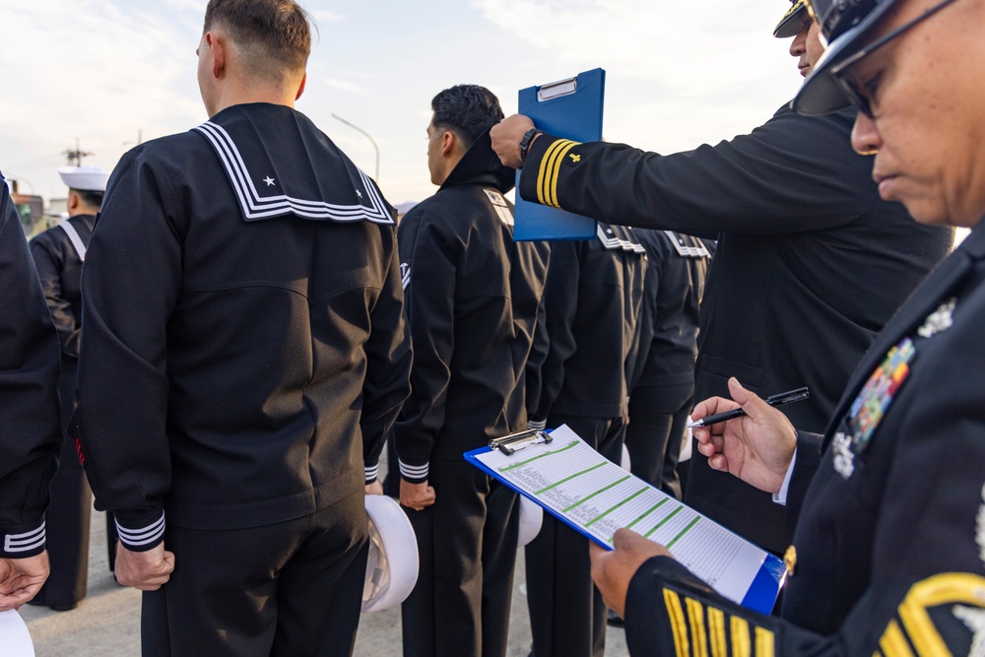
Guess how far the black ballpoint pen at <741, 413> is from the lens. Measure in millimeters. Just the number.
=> 948
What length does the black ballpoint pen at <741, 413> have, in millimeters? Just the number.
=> 143
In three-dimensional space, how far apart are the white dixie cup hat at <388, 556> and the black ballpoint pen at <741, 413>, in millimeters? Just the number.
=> 566
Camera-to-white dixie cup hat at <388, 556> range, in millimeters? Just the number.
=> 1243
